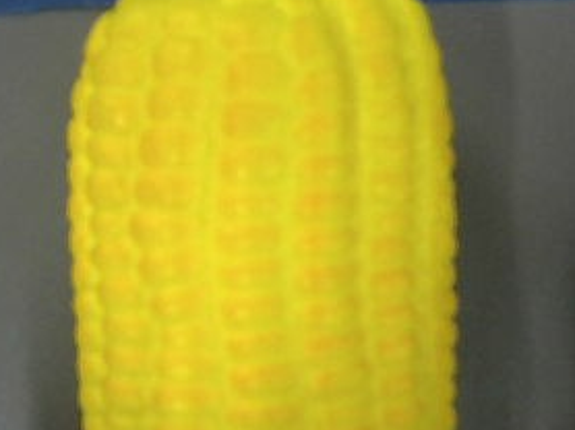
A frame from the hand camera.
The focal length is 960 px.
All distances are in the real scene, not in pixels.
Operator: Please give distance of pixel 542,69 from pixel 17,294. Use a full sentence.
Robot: As the crow flies, pixel 542,69 to pixel 17,294 is 9.1 cm.
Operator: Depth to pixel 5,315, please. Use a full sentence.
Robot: The camera is separated from pixel 5,315 by 14.9 cm.
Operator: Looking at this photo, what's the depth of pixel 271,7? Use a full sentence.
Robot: Looking through the camera, pixel 271,7 is about 11.1 cm away.
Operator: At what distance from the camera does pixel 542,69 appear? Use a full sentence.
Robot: In this image, the depth of pixel 542,69 is roughly 15.8 cm.
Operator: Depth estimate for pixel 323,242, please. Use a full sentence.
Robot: Measured from the camera, pixel 323,242 is 10.9 cm away.
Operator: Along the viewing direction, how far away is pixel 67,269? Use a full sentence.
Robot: The distance from the camera to pixel 67,269 is 15.0 cm.
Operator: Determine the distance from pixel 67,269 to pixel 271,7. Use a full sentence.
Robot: Taking depth into account, pixel 67,269 and pixel 271,7 are 6.1 cm apart.
